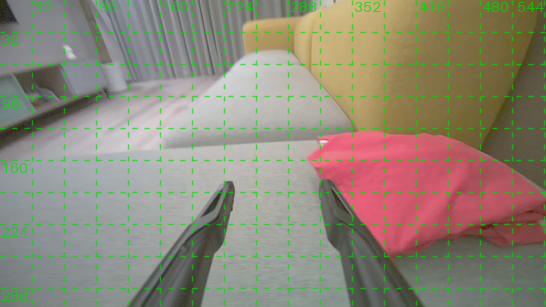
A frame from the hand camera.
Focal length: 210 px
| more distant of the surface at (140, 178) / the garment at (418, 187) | the surface at (140, 178) |
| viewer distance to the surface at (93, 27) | 245.6 cm |
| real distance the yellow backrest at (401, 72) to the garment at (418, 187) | 36.2 cm |
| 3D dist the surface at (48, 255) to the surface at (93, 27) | 351.8 cm |
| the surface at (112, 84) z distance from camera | 269.7 cm |
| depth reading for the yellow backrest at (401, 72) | 43.7 cm |
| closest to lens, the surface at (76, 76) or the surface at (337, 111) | the surface at (337, 111) |
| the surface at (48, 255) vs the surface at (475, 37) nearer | the surface at (48, 255) |
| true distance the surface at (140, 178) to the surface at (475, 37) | 65.5 cm |
